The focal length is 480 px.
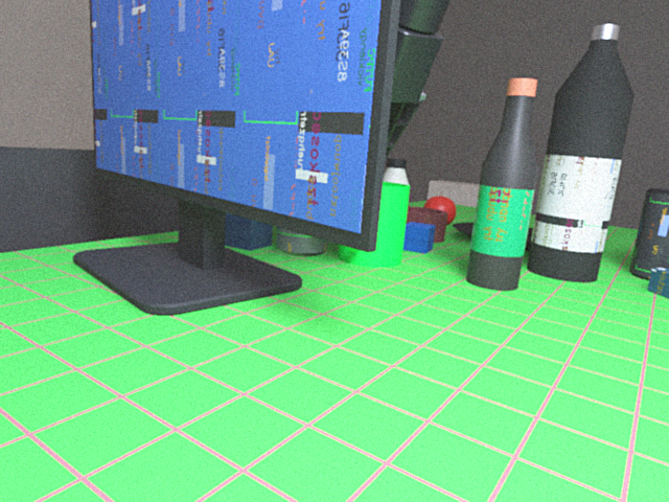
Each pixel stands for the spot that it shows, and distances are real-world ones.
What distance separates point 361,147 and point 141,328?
214 mm

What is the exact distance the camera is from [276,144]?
376mm

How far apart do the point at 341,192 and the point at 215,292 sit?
17.0cm

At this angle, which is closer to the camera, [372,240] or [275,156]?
[372,240]

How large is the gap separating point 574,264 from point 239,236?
43.3 cm

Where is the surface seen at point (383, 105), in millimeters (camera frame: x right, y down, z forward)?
(30, -91, 299)

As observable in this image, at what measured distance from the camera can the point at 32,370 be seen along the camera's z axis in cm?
29.3

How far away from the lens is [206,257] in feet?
1.64

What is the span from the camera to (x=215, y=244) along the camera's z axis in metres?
0.50

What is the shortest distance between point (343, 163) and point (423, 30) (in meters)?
0.16

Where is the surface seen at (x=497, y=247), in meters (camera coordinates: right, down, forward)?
(0.181, -0.004, 0.537)

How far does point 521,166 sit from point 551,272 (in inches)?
6.92

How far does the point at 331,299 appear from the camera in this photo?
470 millimetres

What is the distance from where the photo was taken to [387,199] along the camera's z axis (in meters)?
0.59

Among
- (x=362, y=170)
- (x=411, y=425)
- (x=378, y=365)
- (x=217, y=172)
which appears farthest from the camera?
(x=217, y=172)

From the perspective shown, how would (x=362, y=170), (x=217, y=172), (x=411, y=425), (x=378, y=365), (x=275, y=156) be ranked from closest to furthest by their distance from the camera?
(x=411, y=425) → (x=362, y=170) → (x=378, y=365) → (x=275, y=156) → (x=217, y=172)

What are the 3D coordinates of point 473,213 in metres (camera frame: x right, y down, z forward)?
(0.355, -0.095, 1.234)

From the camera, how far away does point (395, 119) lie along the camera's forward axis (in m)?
0.47

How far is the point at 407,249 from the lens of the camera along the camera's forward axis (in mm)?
721

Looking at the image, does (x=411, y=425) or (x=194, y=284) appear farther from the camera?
(x=194, y=284)

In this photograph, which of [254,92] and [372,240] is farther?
[254,92]

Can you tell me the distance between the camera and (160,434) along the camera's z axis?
241 mm

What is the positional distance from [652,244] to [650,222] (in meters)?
0.03
